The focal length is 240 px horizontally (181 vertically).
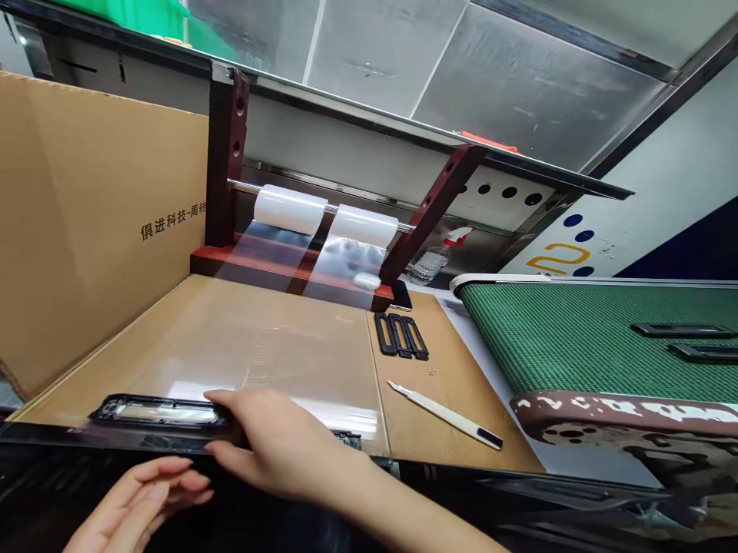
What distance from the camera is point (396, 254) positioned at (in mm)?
493

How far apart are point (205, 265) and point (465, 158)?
1.647 ft

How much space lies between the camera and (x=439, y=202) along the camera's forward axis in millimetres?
409

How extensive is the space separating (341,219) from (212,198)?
0.224m

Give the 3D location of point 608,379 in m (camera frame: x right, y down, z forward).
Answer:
(0.299, 0.172, 0.345)

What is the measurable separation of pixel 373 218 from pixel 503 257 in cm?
48.8

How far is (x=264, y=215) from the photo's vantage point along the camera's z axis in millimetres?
390

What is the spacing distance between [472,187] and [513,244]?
0.241m

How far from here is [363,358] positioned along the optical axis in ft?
1.258

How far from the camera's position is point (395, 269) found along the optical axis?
19.94 inches

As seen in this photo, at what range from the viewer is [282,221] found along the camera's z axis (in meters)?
0.404

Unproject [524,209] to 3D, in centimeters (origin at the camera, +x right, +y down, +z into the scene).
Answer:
(39.3, -22.7, 66.1)

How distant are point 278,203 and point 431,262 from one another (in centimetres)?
45.9

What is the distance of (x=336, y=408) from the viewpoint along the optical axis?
286 mm

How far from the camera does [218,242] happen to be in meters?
0.439

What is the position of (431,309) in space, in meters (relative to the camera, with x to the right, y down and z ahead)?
(0.148, 0.107, 0.609)

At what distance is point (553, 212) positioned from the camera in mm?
639

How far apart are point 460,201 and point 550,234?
0.304m
